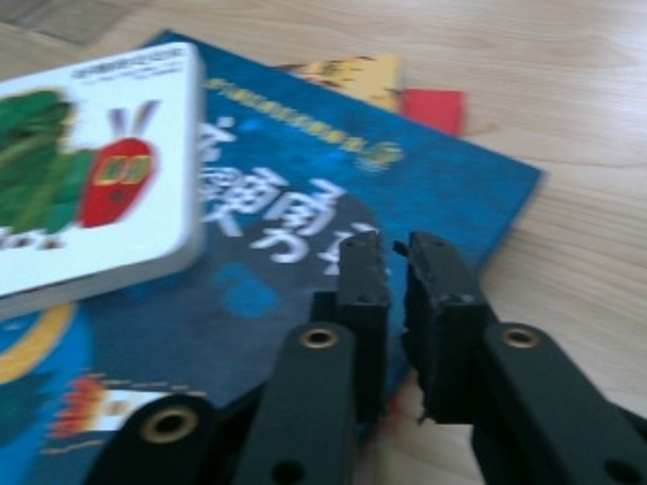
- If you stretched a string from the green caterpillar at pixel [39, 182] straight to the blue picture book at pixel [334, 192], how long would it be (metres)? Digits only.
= 0.113
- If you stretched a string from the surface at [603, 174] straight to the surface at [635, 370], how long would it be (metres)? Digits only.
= 0.080
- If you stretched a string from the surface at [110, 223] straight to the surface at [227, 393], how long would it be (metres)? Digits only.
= 0.074
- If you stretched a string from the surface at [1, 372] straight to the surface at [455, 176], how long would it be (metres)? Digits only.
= 0.160
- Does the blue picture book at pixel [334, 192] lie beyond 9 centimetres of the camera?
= yep
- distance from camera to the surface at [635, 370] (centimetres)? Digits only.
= 12.8
